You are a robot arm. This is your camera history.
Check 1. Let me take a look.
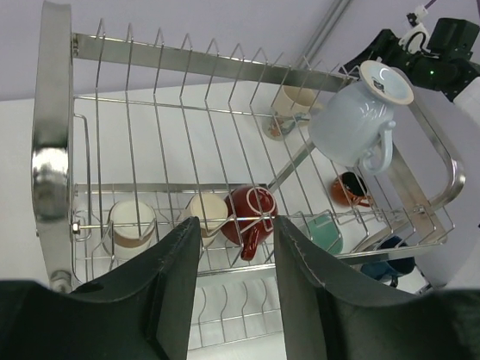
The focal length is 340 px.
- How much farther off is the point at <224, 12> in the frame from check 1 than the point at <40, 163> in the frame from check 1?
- Roughly 0.562 m
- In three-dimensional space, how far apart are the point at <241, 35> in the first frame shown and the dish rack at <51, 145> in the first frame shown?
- Roughly 0.740 m
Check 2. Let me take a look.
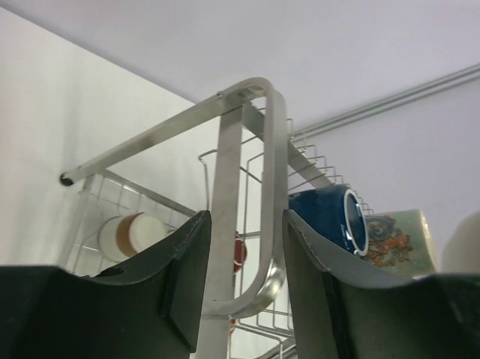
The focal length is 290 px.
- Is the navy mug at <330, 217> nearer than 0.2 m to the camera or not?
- No
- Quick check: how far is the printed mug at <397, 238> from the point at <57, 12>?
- Roughly 0.632 m
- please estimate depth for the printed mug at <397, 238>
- Roughly 0.316 m
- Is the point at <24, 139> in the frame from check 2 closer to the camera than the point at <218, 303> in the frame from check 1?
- Yes
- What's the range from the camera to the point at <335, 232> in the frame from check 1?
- Roughly 0.728 m
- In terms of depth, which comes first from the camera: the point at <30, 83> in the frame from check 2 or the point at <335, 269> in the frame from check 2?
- The point at <335, 269> in the frame from check 2
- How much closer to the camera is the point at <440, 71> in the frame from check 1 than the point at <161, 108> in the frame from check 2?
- 0.129 m
